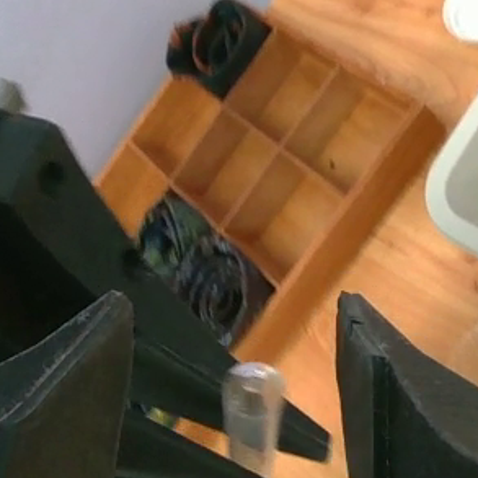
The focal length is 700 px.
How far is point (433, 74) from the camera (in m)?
0.57
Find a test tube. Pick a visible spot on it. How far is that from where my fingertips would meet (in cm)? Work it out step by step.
Where the fingertips would meet: pixel (233, 310), depth ≈ 14.9 cm
Test tube: pixel (255, 385), depth ≈ 17.7 cm
Forward = object depth - fingertip depth = 17.7 - 14.9 = 2.8 cm
Right of the fingertips ≈ 0.4 cm
Down from the fingertips ≈ 2.3 cm
Total distance = sqrt(forward^2 + right^2 + down^2) = sqrt(2.8^2 + 0.4^2 + 2.3^2) = 3.6 cm
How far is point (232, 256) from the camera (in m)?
0.55
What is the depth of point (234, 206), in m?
0.58
